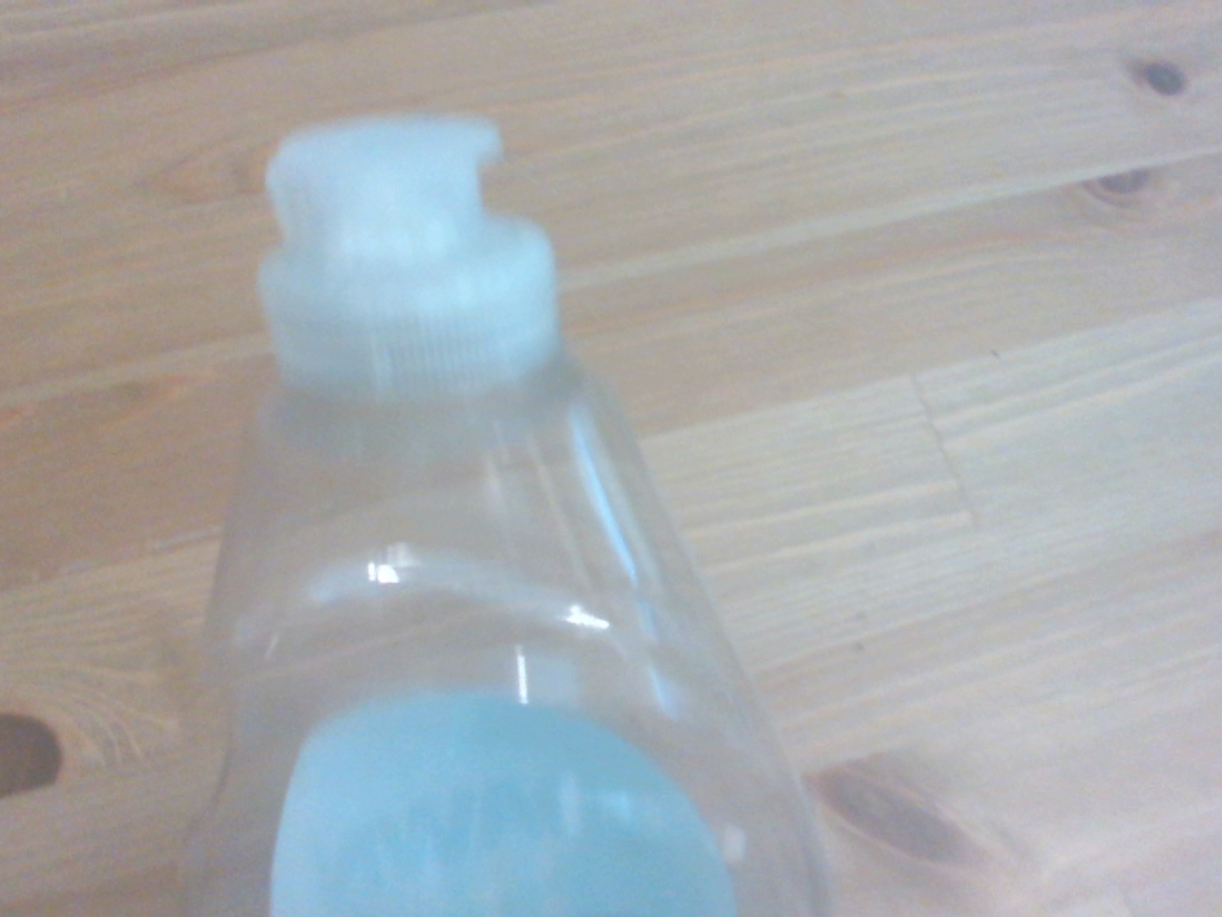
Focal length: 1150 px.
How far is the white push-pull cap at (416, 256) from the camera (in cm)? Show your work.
Real size ≈ 7.8 cm
Endpoints: (263, 266), (548, 248)
Size in pixels = √((548 - 263)² + (266 - 248)²) = 286 px
Distance = focal length × real size / size in pixels = 1150 × 7.8 / 286 = 31.4 cm
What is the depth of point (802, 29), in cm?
36.5
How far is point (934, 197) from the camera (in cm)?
35.0
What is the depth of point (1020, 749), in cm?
29.7
